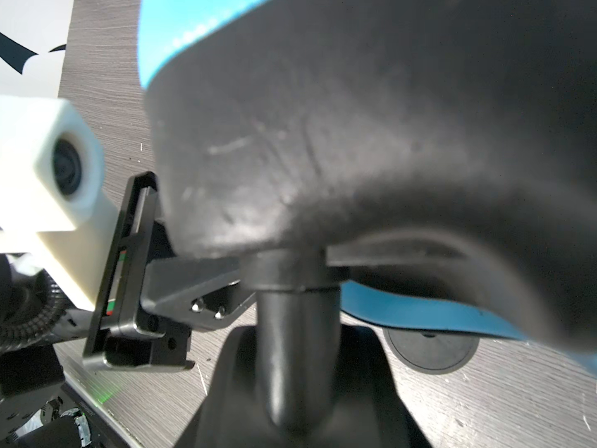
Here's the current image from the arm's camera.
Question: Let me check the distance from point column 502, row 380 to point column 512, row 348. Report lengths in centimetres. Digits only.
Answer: 2.2

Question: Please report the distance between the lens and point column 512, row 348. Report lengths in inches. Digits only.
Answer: 7.4

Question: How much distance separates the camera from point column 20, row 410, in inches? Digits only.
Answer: 6.9

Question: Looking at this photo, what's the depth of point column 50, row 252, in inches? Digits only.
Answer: 3.6

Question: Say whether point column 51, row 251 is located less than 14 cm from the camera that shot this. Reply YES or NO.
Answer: YES

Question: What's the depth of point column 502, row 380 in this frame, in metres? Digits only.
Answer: 0.192

